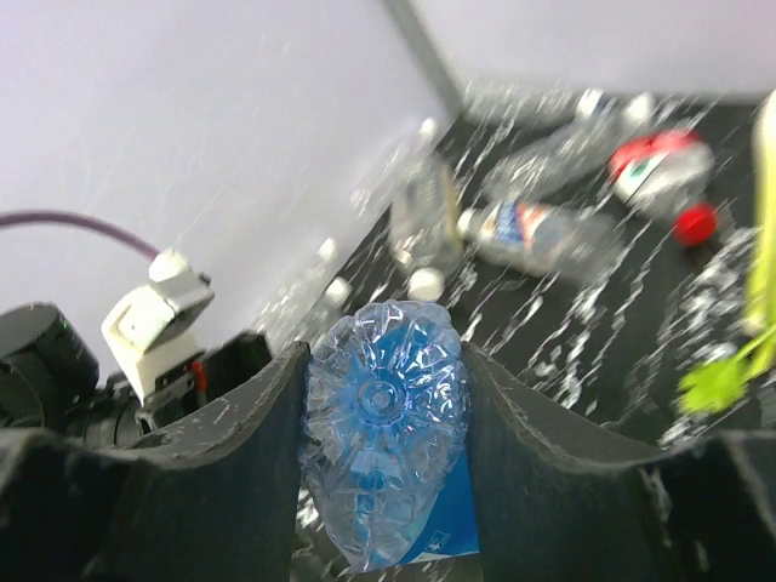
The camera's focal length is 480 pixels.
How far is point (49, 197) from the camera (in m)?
0.548
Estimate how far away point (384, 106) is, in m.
0.792
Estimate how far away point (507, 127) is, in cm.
74.5
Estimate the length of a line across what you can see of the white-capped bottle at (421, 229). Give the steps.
Real size ≈ 9.0 cm
Opposite edges: (389, 233), (455, 225)
Size in the image = √((455 - 389)² + (233 - 225)²) = 66 px
